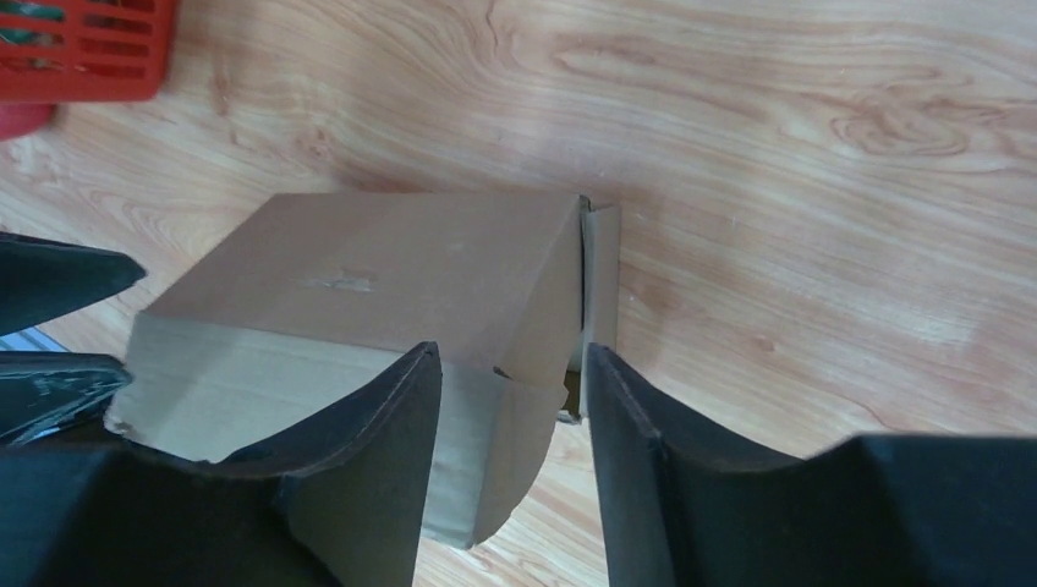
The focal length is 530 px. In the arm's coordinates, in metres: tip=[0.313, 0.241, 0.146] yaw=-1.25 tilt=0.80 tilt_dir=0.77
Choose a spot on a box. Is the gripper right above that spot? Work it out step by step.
Box: at (351, 275)
Where the gripper would land: (515, 340)
Error right in the picture ~ -0.076 m
Error up in the picture ~ 0.015 m
Picture right, in the arm's axes = (cos(yaw), sin(yaw)) = (cos(-1.25), sin(-1.25)) = (0.315, -0.949)
Picture up, in the arm's axes = (-sin(yaw), cos(yaw)) = (0.949, 0.315)
Move = error right * picture right + error up * picture up = -0.076 * (0.315, -0.949) + 0.015 * (0.949, 0.315) = (-0.010, 0.077) m
Goal = tip + move = (0.313, 0.241) + (-0.010, 0.077) = (0.303, 0.318) m
Distance to move = sqrt((-0.010)**2 + 0.077**2) = 0.078 m
Lined up (within 0.02 m)? 0.078 >= 0.02, so no
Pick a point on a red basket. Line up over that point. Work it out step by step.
Red basket: at (92, 55)
Where the gripper would land: (515, 340)
Error right in the picture ~ -0.304 m
Error up in the picture ~ 0.131 m
Picture right, in the arm's axes = (cos(yaw), sin(yaw)) = (cos(-1.25), sin(-1.25)) = (0.315, -0.949)
Picture up, in the arm's axes = (-sin(yaw), cos(yaw)) = (0.949, 0.315)
Move = error right * picture right + error up * picture up = -0.304 * (0.315, -0.949) + 0.131 * (0.949, 0.315) = (0.029, 0.330) m
Goal = tip + move = (0.313, 0.241) + (0.029, 0.330) = (0.342, 0.571) m
Distance to move = sqrt(0.029**2 + 0.330**2) = 0.331 m
Lined up to begin with (within 0.02 m)? 0.331 >= 0.02, so no
